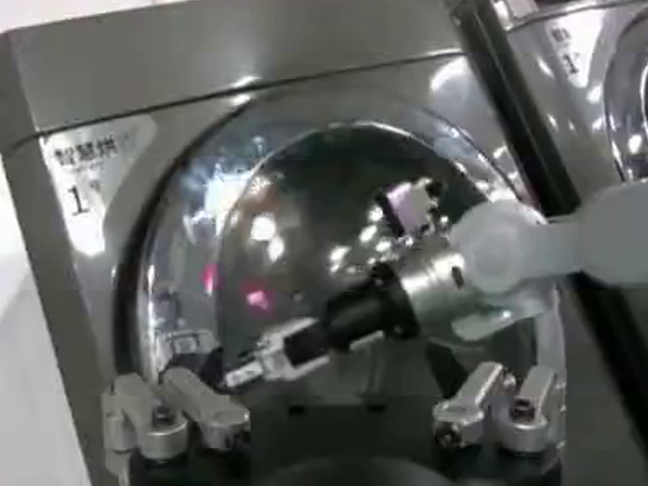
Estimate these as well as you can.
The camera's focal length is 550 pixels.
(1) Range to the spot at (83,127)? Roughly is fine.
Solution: 59 cm
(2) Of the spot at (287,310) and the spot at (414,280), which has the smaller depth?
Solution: the spot at (414,280)
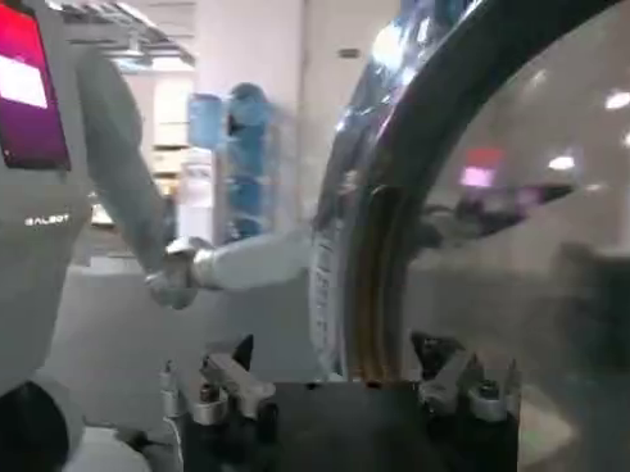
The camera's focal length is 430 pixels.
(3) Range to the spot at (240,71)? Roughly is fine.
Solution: 349 cm
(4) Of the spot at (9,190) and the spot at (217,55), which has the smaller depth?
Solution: the spot at (9,190)
